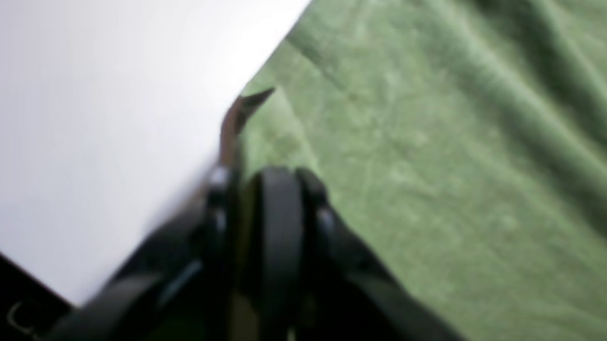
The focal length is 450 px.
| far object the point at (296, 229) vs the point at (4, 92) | The point at (4, 92) |
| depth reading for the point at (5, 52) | 14.0cm |
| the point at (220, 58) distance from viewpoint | 16.3cm |
